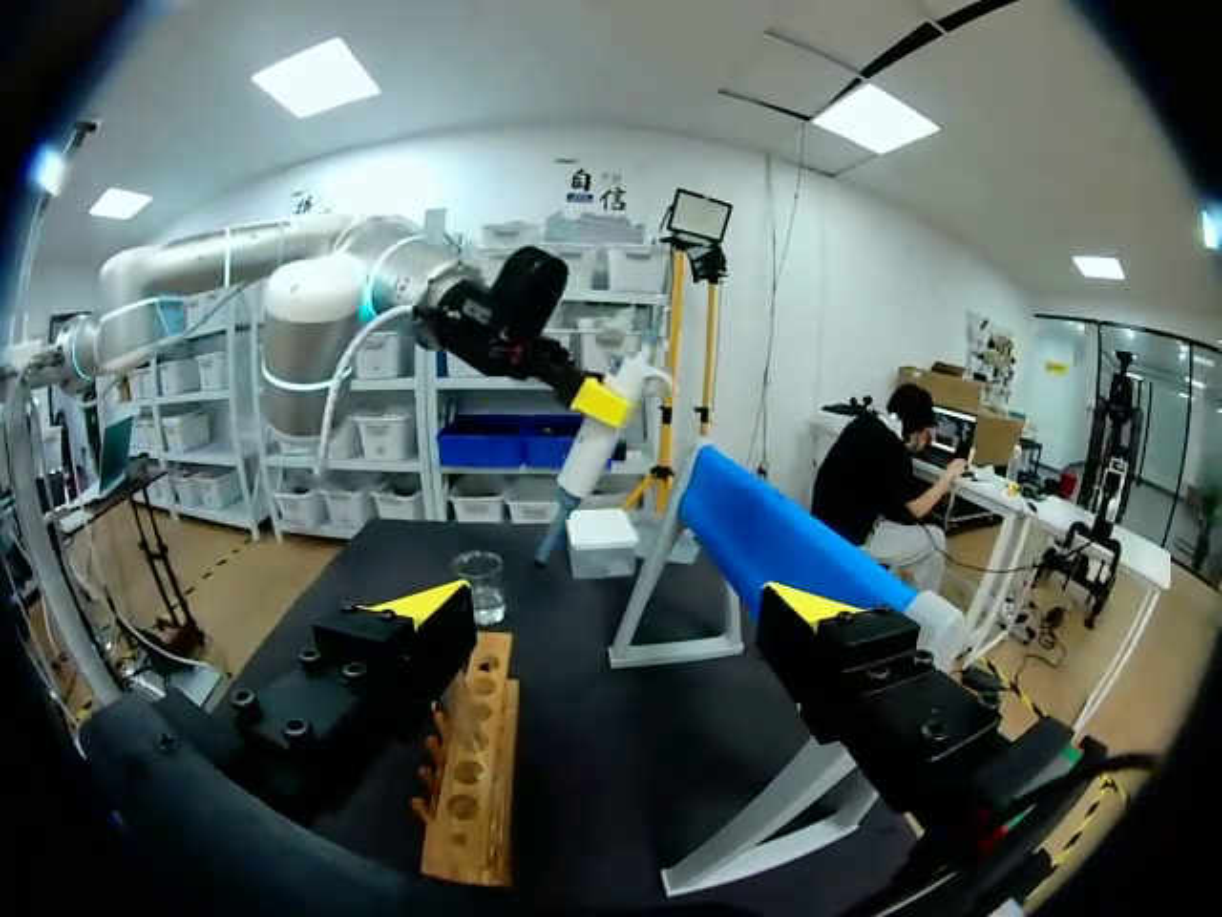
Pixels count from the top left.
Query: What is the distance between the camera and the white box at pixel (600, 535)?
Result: approximately 0.624 meters
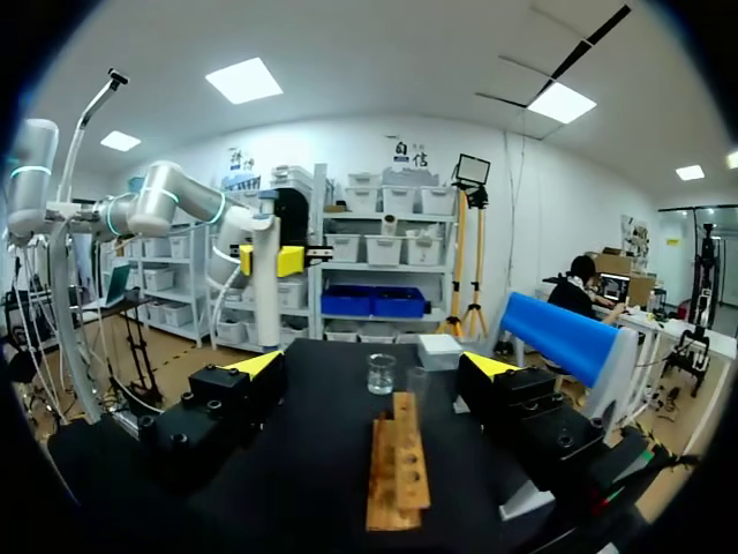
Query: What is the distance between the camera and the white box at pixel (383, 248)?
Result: approximately 1.866 meters
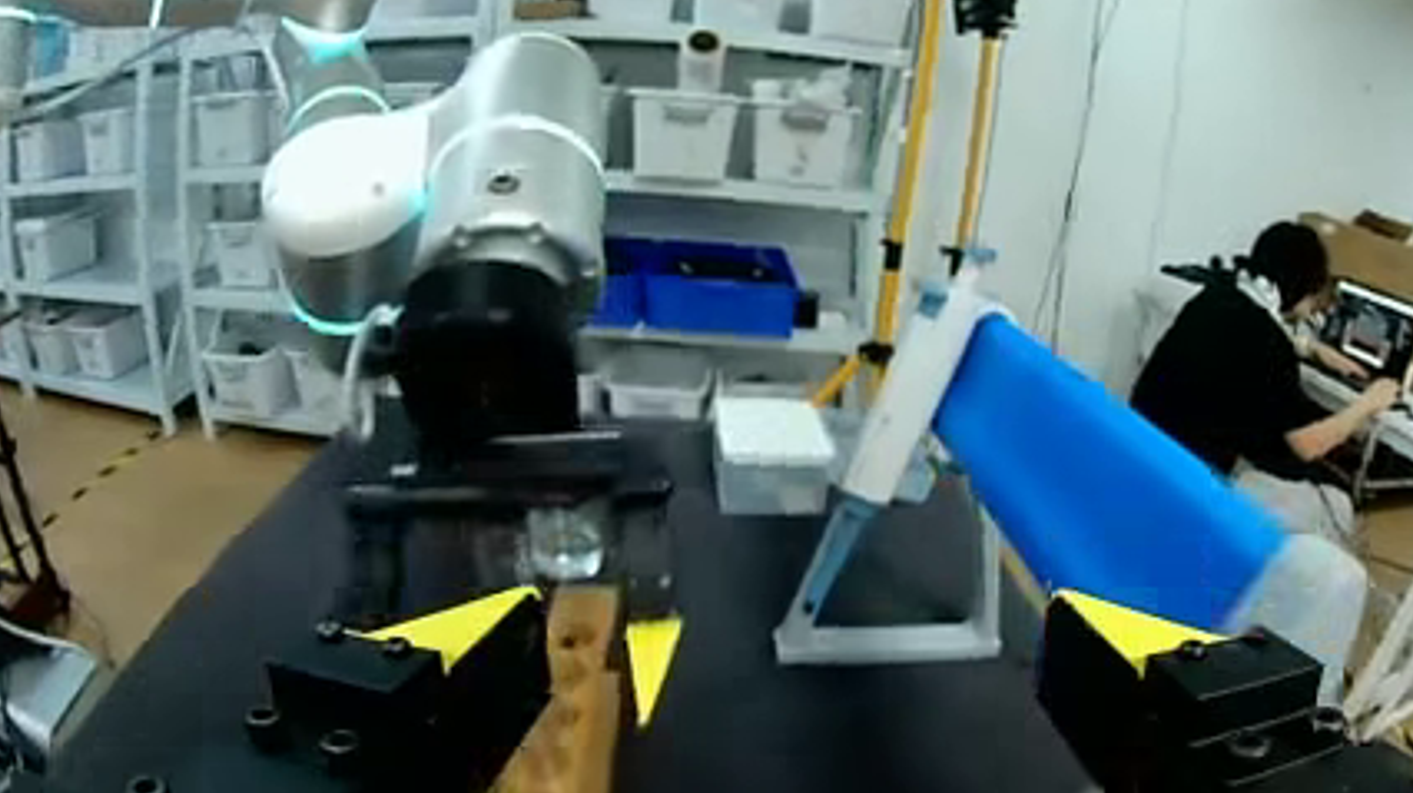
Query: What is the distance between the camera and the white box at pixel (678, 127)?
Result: approximately 1.709 meters
